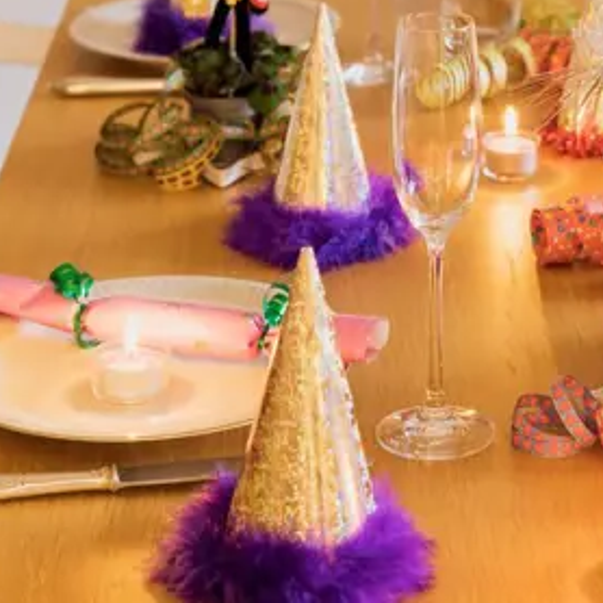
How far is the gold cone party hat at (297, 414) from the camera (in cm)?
107.5
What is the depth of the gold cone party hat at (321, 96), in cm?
159.3
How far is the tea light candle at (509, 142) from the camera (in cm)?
176.7
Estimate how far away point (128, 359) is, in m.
1.29
